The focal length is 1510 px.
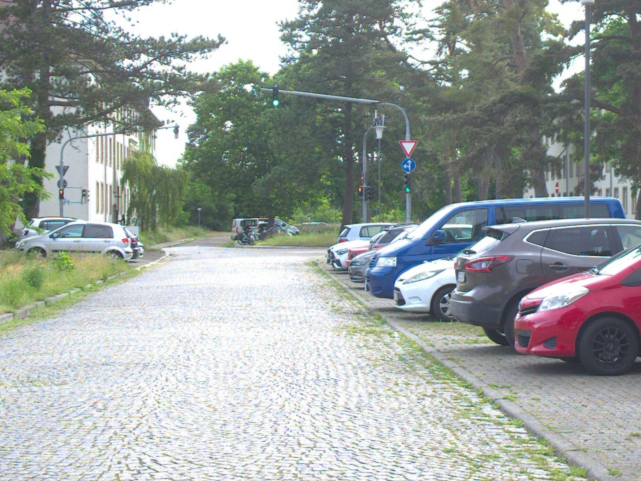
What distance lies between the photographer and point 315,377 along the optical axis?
48.2ft

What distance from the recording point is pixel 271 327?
72.0 ft

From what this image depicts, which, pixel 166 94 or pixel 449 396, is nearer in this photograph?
pixel 449 396

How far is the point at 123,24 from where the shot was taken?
7306cm

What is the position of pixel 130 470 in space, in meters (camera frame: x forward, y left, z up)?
(9.03, 1.13, -1.36)

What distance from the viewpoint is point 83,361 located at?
16315 mm

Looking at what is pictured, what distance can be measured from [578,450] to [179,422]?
2999 mm

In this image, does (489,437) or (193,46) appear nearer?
(489,437)

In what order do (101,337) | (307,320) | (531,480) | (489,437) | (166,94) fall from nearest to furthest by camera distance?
(531,480) → (489,437) → (101,337) → (307,320) → (166,94)

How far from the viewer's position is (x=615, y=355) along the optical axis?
14964 millimetres

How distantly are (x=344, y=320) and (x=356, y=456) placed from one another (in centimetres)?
1438

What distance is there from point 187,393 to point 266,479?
4.67m

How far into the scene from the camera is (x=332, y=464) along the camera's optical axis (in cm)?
949

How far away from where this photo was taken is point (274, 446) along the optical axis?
32.9 ft

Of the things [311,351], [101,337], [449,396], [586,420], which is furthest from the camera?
[101,337]

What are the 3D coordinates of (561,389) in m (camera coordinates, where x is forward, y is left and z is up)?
(14.24, -2.28, -1.40)

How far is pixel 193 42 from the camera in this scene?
230 ft

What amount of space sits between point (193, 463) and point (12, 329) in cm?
1352

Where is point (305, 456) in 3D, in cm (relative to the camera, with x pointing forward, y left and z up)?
(971, 9, -138)

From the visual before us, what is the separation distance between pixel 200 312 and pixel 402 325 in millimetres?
3433

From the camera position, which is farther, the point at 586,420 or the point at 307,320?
the point at 307,320

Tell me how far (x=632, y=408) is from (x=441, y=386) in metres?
2.55

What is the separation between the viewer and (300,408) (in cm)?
1218
